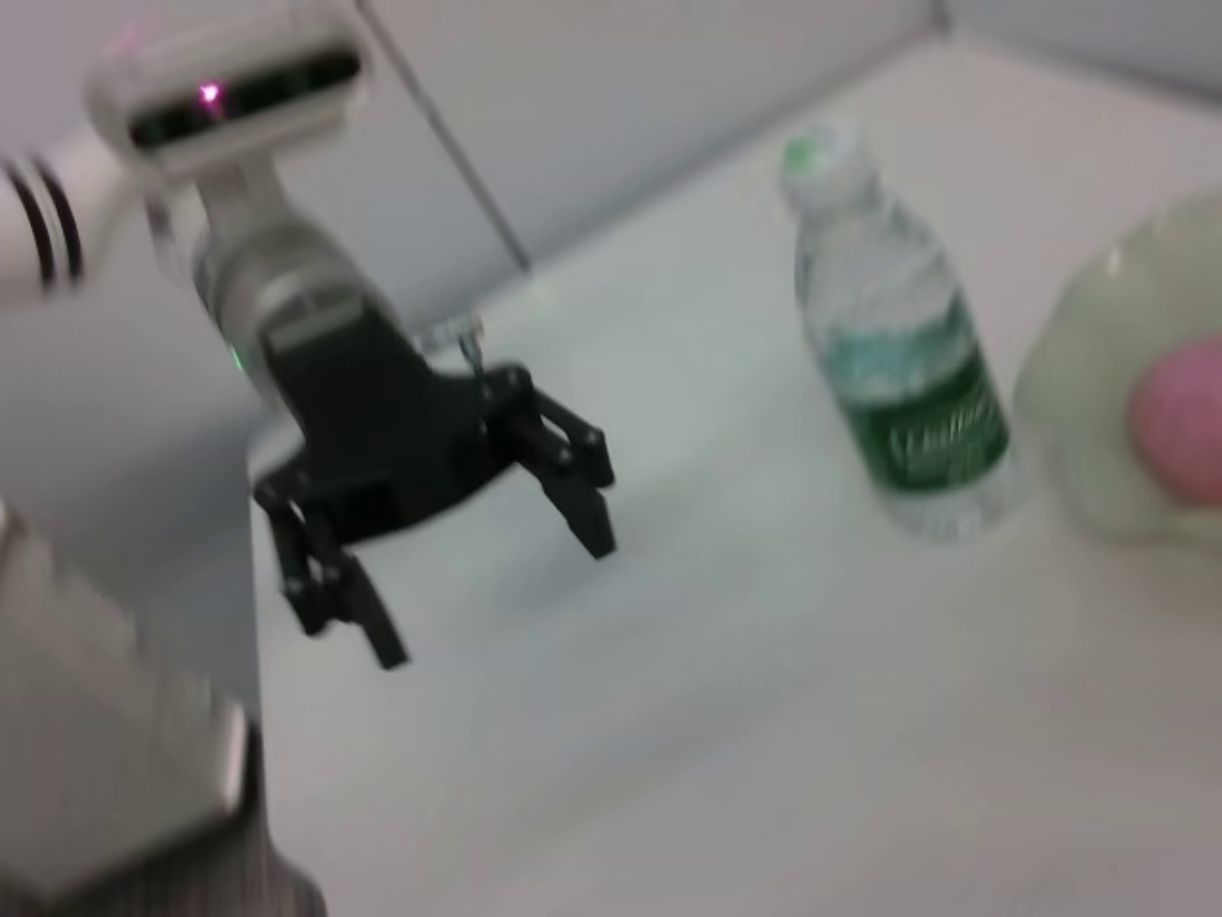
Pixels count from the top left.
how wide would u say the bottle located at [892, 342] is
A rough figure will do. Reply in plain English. The estimated width of the bottle located at [892, 342] is 6 cm.
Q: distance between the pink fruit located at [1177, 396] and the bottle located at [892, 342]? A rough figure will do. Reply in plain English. The pink fruit located at [1177, 396] and the bottle located at [892, 342] are 10 cm apart.
